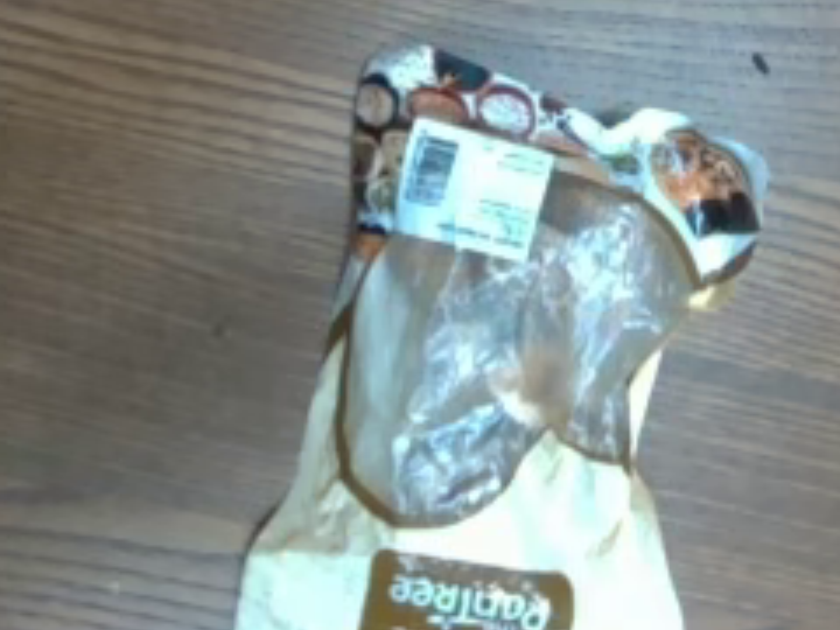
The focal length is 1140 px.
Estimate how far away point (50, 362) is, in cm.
39.4
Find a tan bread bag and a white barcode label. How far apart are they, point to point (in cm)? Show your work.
Tan bread bag: at (460, 582), depth ≈ 37.4 cm
White barcode label: at (474, 176), depth ≈ 38.1 cm
Offset in the image plane ≈ 13.4 cm
Depth offset = 38.1 − 37.4 = 0.7 cm
Total distance = √(offset in the image plane² + depth offset²) = √(13.4² + 0.7²) = 13.4 cm
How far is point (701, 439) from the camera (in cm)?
41.5
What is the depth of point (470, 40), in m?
0.408
